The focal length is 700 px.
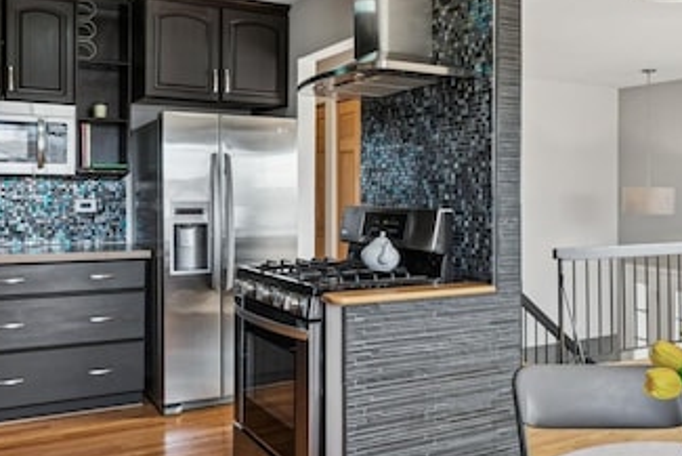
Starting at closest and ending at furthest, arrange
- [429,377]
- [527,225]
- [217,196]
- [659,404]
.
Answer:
1. [659,404]
2. [429,377]
3. [217,196]
4. [527,225]

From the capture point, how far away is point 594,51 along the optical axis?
6.04 meters

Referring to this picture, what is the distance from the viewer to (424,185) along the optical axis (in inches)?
122

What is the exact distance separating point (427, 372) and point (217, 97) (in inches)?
94.8

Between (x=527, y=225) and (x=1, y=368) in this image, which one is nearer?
(x=1, y=368)

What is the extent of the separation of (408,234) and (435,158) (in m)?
0.35

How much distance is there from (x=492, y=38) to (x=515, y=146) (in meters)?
0.42

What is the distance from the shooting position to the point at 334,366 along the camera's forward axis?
2.43 m

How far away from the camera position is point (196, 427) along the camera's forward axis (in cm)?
375

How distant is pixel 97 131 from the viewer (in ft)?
14.7

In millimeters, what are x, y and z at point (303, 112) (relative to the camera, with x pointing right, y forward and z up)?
(-234, 4348, 721)

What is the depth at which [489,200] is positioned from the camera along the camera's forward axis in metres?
2.71

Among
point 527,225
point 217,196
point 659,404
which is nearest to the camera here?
point 659,404

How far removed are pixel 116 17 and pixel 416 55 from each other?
7.49 ft

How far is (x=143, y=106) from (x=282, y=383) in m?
2.35

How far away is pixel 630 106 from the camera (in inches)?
317

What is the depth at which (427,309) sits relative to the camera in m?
2.53

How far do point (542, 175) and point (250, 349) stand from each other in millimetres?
5434

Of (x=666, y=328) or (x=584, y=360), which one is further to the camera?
(x=666, y=328)

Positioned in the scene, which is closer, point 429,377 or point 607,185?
point 429,377

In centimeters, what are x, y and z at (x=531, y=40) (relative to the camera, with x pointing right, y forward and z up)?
(155, 566, 152)

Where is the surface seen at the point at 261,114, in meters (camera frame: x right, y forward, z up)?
(-0.53, 4.65, 0.76)

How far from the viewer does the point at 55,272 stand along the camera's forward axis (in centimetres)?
384
